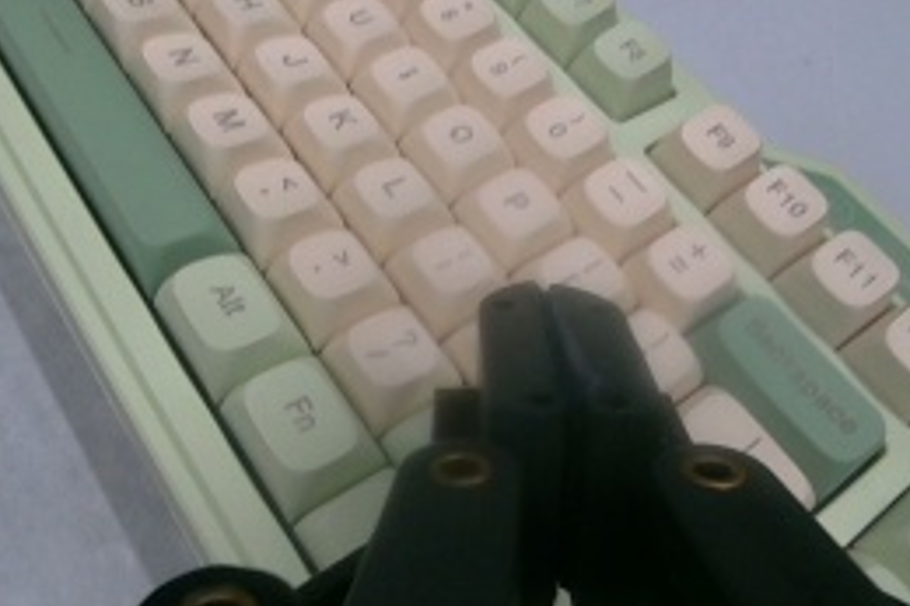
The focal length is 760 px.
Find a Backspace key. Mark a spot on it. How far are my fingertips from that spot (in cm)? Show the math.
Where the fingertips would meet: pixel (541, 387), depth ~ 11.2 cm
Backspace key: pixel (799, 394), depth ~ 13.2 cm
Ahead = object depth - fingertip depth = 13.2 - 11.2 = 2.0 cm
Right of the fingertips ~ 4.7 cm
Down from the fingertips ~ 0.3 cm
Distance = sqrt(ahead**2 + right**2 + down**2) = sqrt(2.0**2 + 4.7**2 + 0.3**2) = 5.1 cm
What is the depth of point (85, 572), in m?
0.125
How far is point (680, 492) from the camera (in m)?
0.070
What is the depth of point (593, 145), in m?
0.152
